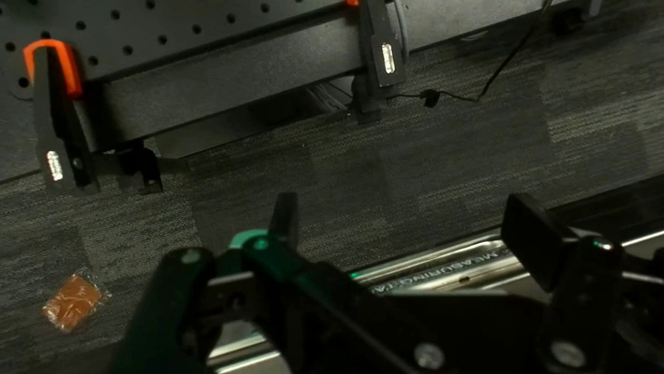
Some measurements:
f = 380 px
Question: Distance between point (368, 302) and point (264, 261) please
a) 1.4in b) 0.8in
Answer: a) 1.4in

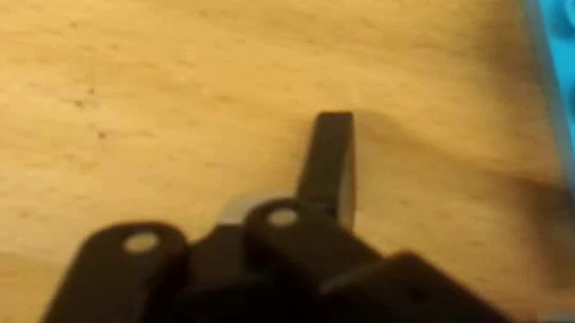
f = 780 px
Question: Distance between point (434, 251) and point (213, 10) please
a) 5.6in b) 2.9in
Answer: b) 2.9in

